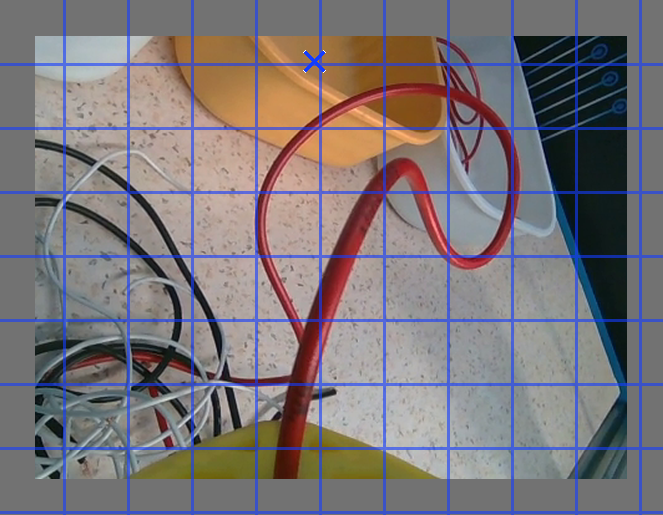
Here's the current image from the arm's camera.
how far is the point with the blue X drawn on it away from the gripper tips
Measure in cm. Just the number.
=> 29.5
